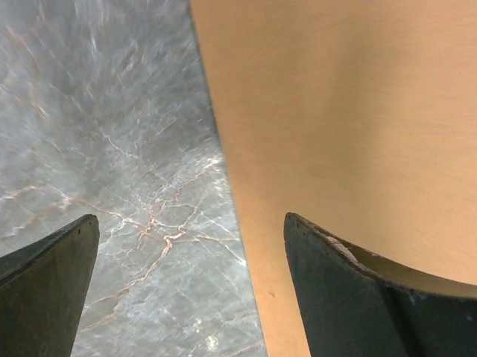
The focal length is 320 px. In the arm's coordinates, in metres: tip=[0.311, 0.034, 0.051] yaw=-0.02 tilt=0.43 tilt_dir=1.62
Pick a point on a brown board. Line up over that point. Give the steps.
Brown board: at (356, 85)
Spot straight below the gripper: (192, 180)
Error right in the image ~ 0.080 m
Error up in the image ~ 0.055 m
Image right, in the arm's axes = (cos(yaw), sin(yaw)) = (cos(-0.02), sin(-0.02)) = (1.000, -0.020)
Image up, in the arm's axes = (-sin(yaw), cos(yaw)) = (0.020, 1.000)
Move = error right * image right + error up * image up = 0.080 * (1.000, -0.020) + 0.055 * (0.020, 1.000) = (0.081, 0.053) m
Goal = tip + move = (0.311, 0.034) + (0.081, 0.053) = (0.392, 0.087) m
Distance to move = sqrt(0.081**2 + 0.053**2) = 0.097 m
Lined up to begin with (within 0.02 m)? 0.097 >= 0.02, so no
